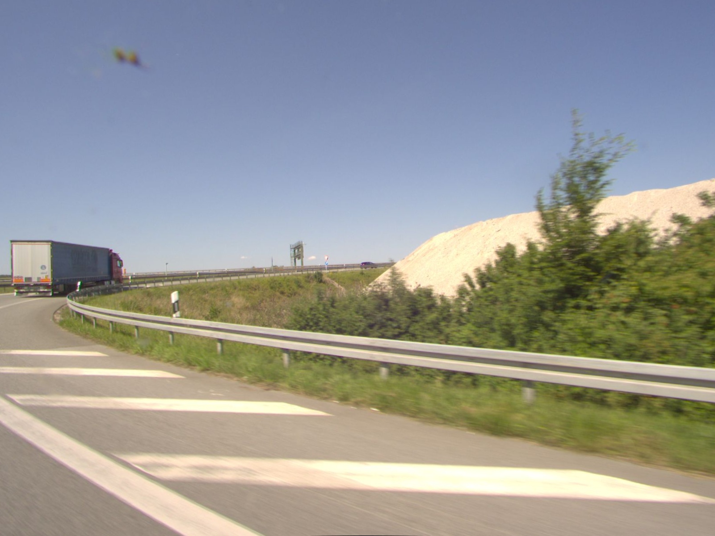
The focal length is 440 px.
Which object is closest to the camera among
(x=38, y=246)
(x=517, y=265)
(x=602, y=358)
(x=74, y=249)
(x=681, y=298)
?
(x=602, y=358)

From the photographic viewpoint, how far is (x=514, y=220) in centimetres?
3717

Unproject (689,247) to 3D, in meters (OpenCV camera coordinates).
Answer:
(6.46, -0.38, 8.44)

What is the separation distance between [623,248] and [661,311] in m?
1.42

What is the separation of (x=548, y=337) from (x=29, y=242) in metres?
36.4

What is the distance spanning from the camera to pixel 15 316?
18164mm

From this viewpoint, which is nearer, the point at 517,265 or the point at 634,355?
the point at 634,355

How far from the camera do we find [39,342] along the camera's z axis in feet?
36.8

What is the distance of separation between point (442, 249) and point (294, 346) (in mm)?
35569

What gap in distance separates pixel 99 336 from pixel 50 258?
1004 inches

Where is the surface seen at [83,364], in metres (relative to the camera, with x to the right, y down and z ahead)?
(-5.10, 1.74, 8.22)

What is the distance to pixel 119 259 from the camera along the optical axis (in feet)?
156

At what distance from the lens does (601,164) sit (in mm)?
7894

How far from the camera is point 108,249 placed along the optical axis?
4581 cm

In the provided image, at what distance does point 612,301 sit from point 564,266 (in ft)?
4.15

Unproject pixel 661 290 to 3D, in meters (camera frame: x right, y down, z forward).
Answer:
(5.13, 0.37, 7.31)

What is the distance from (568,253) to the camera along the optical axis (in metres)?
8.22

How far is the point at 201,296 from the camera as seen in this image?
158 ft

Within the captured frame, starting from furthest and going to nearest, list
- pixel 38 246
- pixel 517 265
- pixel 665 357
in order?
pixel 38 246 → pixel 517 265 → pixel 665 357

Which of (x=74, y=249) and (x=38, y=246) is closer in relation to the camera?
(x=38, y=246)

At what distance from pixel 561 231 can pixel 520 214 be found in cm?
3072

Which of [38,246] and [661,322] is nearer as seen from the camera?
[661,322]

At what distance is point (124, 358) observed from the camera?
8.95 meters
